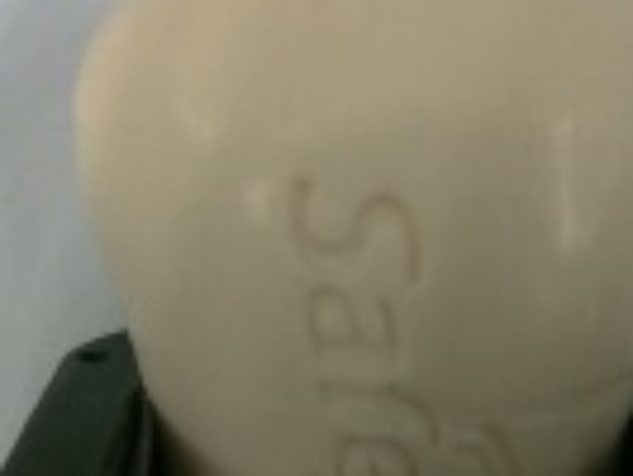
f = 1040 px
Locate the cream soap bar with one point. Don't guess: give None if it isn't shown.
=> column 402, row 311
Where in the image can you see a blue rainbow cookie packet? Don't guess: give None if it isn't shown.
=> None
